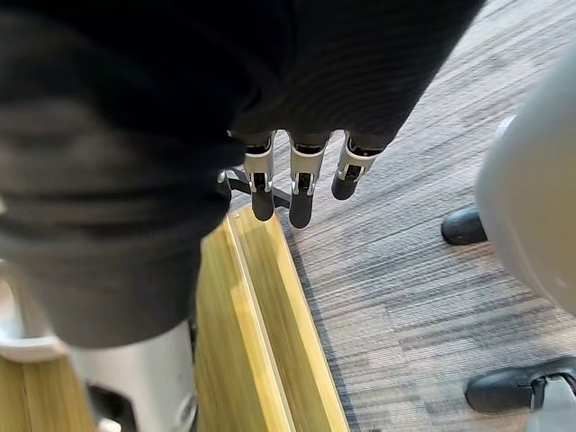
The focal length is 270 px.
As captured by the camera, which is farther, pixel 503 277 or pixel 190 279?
pixel 503 277

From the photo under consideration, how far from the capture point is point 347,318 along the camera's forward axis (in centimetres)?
58.5

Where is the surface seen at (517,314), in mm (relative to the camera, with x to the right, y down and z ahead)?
(401, 149, 456)

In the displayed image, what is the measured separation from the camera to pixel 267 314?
53.9 cm

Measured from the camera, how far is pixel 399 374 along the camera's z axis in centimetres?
53.6

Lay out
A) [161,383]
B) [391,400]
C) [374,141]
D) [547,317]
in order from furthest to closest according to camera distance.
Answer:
[391,400]
[547,317]
[374,141]
[161,383]

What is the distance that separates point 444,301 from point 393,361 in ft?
0.51

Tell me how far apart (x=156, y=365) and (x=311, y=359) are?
0.52 m

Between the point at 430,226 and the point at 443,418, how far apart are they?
358 mm

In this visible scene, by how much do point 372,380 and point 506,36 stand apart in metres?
0.69

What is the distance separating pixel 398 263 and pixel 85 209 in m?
0.57

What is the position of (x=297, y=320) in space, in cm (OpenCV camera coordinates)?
(3.2, 18.5, 53.3)

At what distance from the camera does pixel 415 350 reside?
52.5 centimetres

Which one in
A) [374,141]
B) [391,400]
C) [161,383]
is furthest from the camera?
[391,400]

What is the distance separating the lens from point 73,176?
0.130ft

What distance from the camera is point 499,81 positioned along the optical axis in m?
0.48

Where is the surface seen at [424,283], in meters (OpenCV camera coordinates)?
(0.275, 0.108, 0.521)

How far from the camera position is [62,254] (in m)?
0.04

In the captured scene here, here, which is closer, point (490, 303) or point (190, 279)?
point (190, 279)

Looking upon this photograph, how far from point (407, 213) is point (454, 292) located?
0.17 m

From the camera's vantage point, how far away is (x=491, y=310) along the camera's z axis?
0.47 meters

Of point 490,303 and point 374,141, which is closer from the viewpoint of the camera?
point 374,141

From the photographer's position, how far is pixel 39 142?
3.7cm
